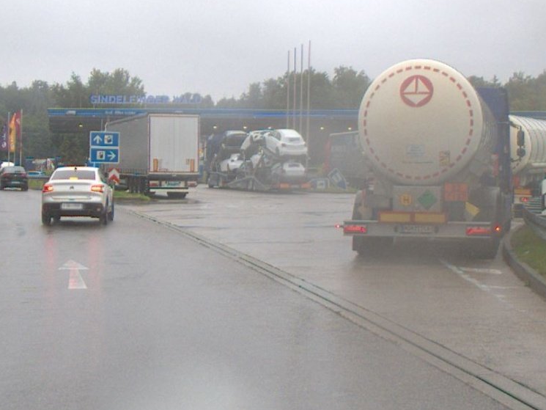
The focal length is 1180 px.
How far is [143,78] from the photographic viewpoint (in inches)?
2237

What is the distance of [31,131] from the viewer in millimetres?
58618

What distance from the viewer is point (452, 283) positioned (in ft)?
53.3

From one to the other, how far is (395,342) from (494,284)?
5.83 metres

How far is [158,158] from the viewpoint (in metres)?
56.8

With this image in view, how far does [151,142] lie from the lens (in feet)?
186

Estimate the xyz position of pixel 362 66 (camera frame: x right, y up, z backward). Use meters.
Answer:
(1.49, 2.23, -20.20)

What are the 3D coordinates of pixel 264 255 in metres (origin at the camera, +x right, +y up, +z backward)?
(-0.15, -0.85, -21.14)

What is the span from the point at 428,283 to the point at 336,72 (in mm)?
5100

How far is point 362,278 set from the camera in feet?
55.5

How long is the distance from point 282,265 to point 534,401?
11.7 meters

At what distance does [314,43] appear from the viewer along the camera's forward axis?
66.1 feet

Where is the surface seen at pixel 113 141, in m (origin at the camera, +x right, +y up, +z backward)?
(-8.11, 3.09, -59.50)

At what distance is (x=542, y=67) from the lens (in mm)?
19470

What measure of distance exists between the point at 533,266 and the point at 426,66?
3.66 metres

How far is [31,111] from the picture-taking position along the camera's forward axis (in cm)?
5867
